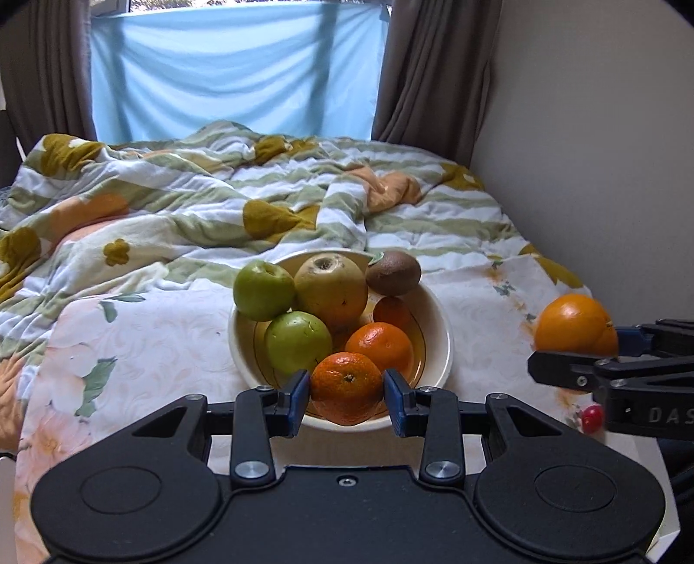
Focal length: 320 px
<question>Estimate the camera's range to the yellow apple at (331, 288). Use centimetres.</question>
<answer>25.8 centimetres</answer>
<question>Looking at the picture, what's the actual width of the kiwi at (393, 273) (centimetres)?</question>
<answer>4.7 centimetres</answer>
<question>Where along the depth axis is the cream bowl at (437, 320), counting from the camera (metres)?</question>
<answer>0.290 metres</answer>
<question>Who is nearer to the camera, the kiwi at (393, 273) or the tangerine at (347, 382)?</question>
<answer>the tangerine</answer>
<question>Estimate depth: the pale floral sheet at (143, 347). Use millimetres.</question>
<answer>255 millimetres</answer>
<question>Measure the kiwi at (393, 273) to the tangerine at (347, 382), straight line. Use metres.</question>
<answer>0.158 metres</answer>
